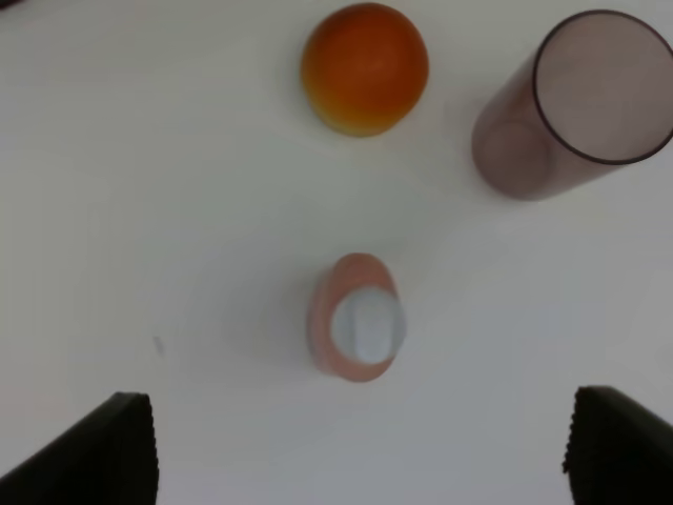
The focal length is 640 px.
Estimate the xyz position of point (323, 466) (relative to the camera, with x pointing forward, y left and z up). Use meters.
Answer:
(0.322, 0.006, -0.110)

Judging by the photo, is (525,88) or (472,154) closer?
(525,88)

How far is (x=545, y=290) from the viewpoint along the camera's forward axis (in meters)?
0.349

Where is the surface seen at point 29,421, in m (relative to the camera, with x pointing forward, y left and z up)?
(0.314, 0.148, -0.085)

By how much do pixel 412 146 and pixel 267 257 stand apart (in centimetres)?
10.1

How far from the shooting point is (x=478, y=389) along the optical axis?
33.6 cm

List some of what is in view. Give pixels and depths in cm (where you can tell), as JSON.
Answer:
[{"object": "pink bottle", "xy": [358, 317], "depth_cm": 22.8}, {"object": "cup", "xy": [573, 105]}]

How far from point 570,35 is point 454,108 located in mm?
84

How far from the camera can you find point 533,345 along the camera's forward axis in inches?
13.54

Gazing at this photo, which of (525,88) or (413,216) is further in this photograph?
(413,216)

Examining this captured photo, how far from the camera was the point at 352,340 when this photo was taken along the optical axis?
223 millimetres

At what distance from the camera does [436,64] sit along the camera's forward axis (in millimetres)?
366

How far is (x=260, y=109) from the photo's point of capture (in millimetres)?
352

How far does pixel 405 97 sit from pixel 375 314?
0.139 meters

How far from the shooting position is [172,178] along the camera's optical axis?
0.341 metres

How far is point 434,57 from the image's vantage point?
367mm

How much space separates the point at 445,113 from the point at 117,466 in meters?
0.299
